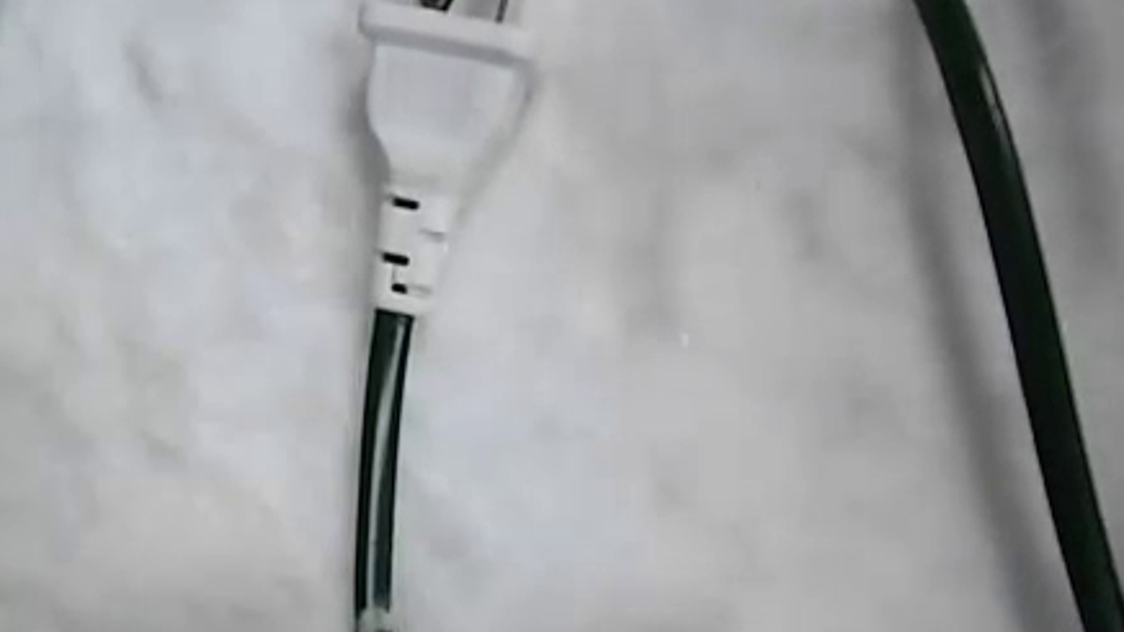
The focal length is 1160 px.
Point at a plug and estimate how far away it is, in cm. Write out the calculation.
Pixel: (449, 86)
Edge pixels: (369, 123), (518, 116)
Apparent span = √((518 - 369)² + (123 - 116)²) = 149 px
Physical span ≈ 1.9 cm
Depth = focal length × physical span / apparent span = 1160 × 1.9 / 149 = 14.8 cm
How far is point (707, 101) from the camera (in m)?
0.15
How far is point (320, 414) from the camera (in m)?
0.16
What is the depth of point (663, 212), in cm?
15.1
